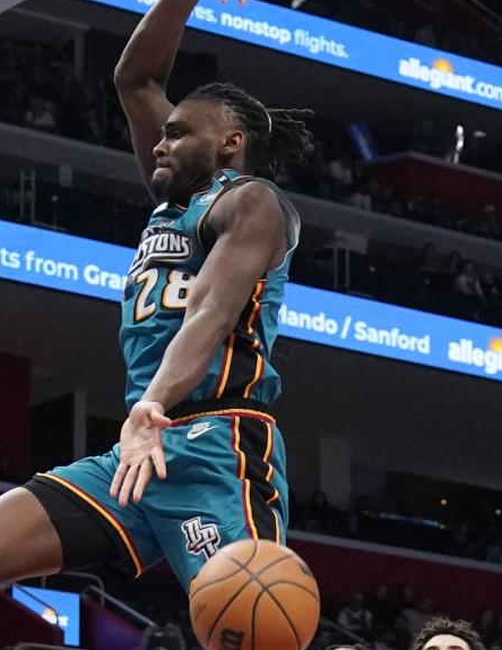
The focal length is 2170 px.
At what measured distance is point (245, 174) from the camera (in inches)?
236

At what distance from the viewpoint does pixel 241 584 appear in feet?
16.4

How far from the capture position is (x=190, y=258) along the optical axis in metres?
5.78

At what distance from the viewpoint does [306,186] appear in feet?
94.7

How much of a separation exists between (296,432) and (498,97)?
18.8ft

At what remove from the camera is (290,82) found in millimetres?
31610

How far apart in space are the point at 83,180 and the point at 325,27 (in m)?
3.85

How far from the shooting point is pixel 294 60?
29.8m

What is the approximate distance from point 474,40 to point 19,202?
1025 centimetres

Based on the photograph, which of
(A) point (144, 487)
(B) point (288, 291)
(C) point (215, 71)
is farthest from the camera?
(C) point (215, 71)

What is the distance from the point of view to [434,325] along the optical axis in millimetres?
27691

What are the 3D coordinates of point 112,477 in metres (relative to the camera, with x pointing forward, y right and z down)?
(5.45, -0.35, 0.38)

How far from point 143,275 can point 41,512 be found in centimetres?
82

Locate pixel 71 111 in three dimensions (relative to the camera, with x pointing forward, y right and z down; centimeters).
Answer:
(2759, -226, -269)

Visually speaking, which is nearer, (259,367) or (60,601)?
(259,367)

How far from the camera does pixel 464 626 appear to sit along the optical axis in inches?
273

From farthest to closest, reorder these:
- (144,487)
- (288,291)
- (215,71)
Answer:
(215,71) → (288,291) → (144,487)

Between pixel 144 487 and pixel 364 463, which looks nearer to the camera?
pixel 144 487

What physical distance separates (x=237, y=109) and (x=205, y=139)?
0.15 m

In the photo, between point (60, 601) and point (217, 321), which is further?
point (60, 601)

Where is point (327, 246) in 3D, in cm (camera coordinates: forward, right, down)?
(2868, 100, -103)

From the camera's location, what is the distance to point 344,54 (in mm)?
28905

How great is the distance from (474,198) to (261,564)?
91.4 ft
